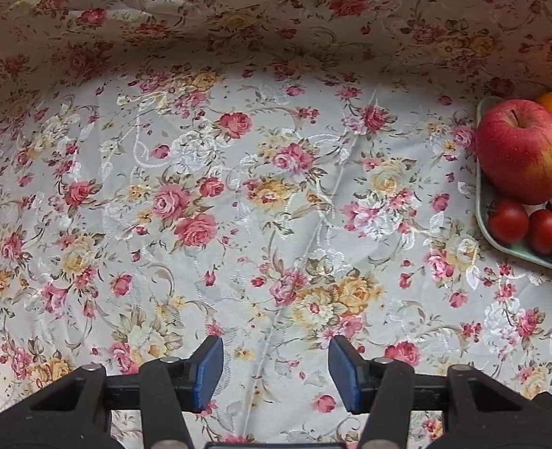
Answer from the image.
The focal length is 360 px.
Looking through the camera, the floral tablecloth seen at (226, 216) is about 24.2 centimeters away.
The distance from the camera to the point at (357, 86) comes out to 27.6 centimeters.
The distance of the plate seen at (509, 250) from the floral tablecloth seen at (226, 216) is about 20.7 centimeters.
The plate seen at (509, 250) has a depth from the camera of 22.2 centimeters.
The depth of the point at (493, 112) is 21.4 centimeters.
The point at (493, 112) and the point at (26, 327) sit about 38.1 centimeters from each other.
